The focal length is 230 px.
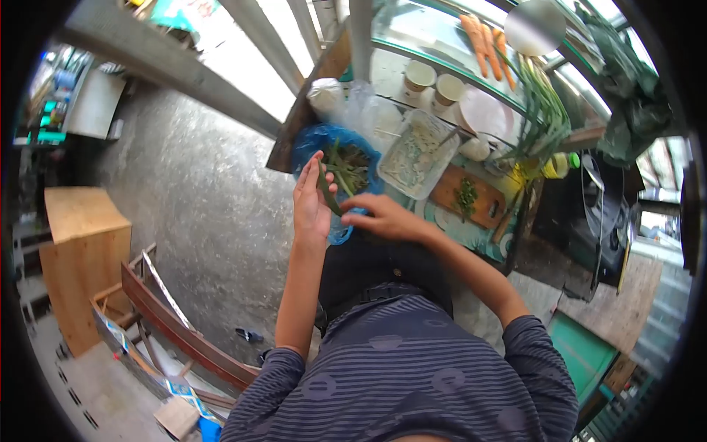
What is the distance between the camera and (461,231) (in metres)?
0.587

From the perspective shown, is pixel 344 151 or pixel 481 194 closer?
pixel 344 151

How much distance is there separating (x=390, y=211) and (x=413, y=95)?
36.4 centimetres

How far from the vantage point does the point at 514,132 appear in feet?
1.673

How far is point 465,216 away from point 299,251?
0.470 meters

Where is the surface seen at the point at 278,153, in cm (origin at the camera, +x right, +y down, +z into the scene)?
(-15.2, -12.9, 42.4)

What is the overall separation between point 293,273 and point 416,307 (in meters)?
0.191

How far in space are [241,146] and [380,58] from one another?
4.091ft

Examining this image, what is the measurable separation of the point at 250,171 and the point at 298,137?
110.7 cm

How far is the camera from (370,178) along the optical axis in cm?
51.0

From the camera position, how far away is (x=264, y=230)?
57.28 inches

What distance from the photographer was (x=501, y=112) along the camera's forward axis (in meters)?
0.611

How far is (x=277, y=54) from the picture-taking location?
1.033 feet

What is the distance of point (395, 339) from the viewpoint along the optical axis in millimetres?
219

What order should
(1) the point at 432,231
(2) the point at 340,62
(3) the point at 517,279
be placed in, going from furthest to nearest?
(3) the point at 517,279 > (2) the point at 340,62 > (1) the point at 432,231

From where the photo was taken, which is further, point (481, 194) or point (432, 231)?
point (481, 194)

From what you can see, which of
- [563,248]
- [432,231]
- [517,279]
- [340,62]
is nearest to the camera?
[432,231]

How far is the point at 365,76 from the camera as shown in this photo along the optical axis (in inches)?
17.39

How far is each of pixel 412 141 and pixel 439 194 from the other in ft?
0.522

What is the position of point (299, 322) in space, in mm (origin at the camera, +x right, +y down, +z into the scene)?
(-87, 167, 327)

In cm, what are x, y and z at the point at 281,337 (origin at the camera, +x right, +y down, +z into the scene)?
(-12.0, 19.9, 32.7)

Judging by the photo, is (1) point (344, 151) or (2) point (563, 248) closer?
(1) point (344, 151)

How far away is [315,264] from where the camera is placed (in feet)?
1.070
